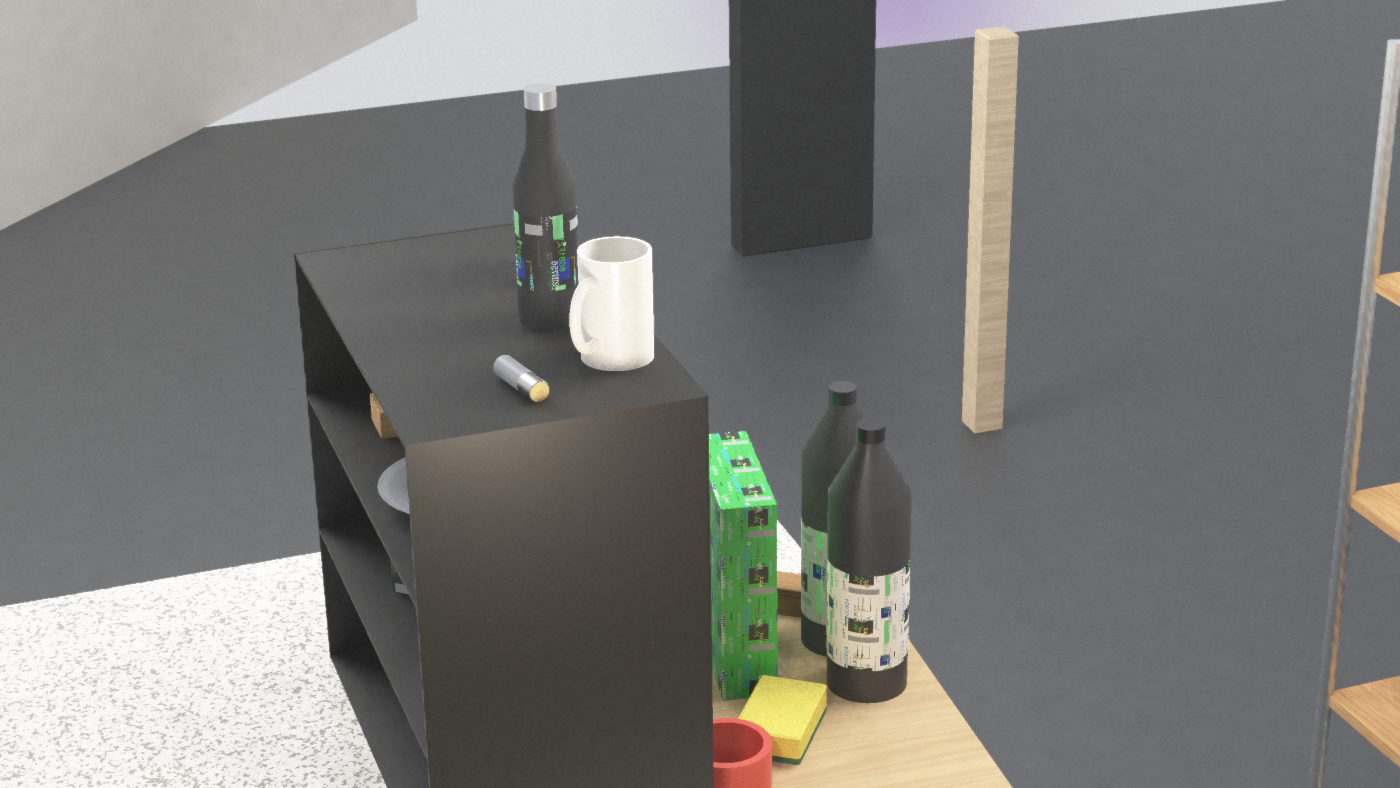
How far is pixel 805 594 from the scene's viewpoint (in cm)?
270.7

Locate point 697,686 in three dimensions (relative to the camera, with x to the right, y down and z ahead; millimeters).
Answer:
(-2, 276, 2309)

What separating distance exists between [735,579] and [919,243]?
3.469 m

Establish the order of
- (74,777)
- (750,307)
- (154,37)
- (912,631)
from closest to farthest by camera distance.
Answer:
(74,777) → (912,631) → (750,307) → (154,37)

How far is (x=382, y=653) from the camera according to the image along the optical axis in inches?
95.01

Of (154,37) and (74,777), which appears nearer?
(74,777)

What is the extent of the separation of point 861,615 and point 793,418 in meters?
2.485

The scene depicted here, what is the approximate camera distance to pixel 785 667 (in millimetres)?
2696

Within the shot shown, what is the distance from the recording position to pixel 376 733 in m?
2.576

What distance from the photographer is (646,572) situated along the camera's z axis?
88.17 inches

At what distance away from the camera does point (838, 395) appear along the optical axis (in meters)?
2.612

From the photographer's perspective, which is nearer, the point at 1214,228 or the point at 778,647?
the point at 778,647

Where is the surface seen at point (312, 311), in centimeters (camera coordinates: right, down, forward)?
(-40.5, -8.6, 255.6)

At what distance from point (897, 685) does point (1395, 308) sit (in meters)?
3.261

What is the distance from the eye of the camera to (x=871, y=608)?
2.577 m

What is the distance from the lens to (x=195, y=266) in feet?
19.326

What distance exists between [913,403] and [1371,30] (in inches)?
124.26

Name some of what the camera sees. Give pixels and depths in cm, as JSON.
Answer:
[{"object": "battery", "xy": [521, 378], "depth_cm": 218.7}, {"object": "mug", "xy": [614, 304], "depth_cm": 221.5}]
